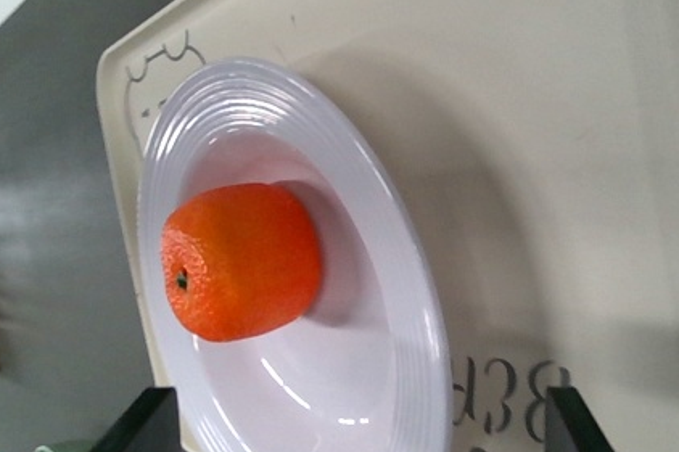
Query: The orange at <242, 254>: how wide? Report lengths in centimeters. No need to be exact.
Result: ~7 cm
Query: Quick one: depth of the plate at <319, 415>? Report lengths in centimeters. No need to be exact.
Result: ~31 cm
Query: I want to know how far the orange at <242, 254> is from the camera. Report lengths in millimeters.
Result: ~250 mm
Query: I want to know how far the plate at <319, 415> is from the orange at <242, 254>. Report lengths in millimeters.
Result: ~109 mm
